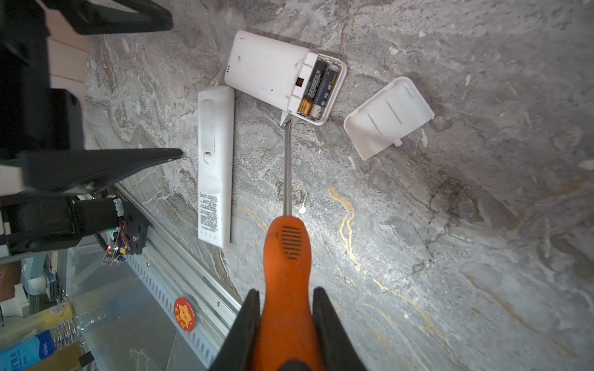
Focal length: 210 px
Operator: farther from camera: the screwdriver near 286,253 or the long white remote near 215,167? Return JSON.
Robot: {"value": "long white remote"}
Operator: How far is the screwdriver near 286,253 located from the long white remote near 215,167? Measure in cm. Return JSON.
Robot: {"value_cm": 18.2}
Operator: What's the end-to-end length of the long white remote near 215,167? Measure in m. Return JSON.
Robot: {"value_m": 0.175}
